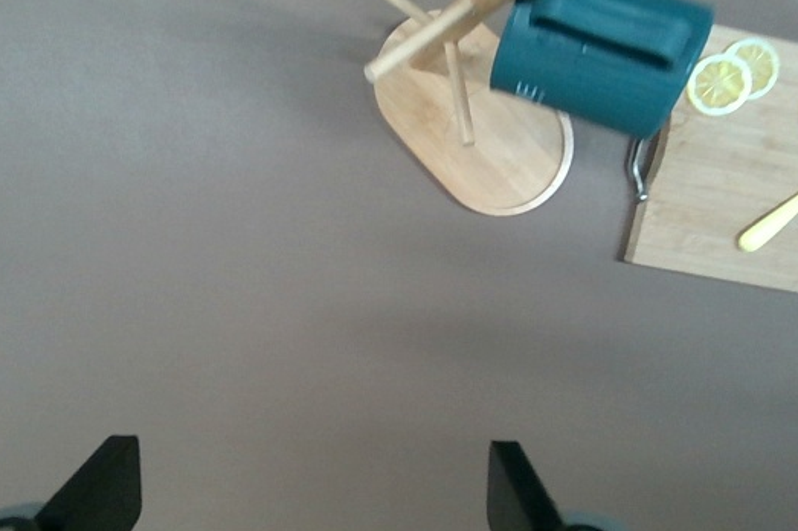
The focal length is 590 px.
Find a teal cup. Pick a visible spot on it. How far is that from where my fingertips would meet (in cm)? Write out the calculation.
Where the fingertips would meet: at (315, 474), depth ≈ 16.4 cm
Teal cup: at (597, 46), depth ≈ 30.3 cm
Ahead = object depth − fingertip depth = 30.3 − 16.4 = 13.9 cm
Right of the fingertips ≈ 13.6 cm
Down from the fingertips ≈ -16.7 cm
Distance = √(ahead² + right² + down²) = √(13.9² + 13.6² + (-16.7)²) = 25.6 cm
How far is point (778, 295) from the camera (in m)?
0.621
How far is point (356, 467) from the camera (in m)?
0.623
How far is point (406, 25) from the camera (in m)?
0.553
